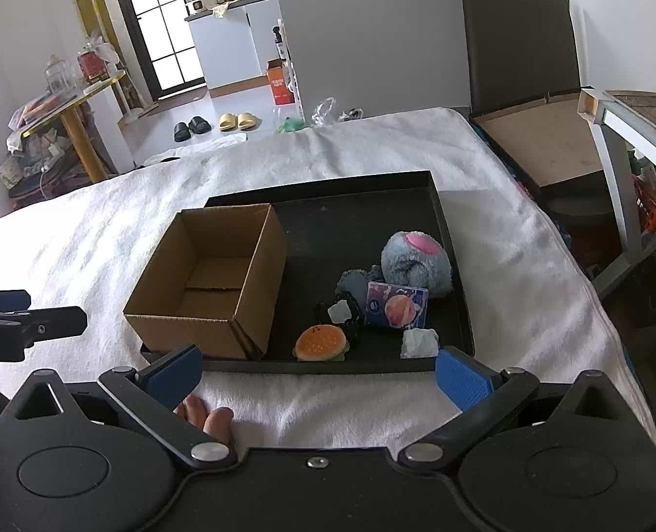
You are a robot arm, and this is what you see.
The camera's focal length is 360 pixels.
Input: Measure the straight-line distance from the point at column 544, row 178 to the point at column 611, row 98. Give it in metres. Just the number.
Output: 0.269
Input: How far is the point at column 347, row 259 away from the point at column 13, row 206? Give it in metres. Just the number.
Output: 1.745
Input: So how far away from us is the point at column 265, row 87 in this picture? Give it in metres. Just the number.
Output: 2.511
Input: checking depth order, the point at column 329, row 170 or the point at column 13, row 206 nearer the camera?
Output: point at column 329, row 170
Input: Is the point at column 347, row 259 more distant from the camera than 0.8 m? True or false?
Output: false
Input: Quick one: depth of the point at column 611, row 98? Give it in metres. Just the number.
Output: 0.328
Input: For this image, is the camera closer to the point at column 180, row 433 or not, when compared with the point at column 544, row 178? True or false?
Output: true
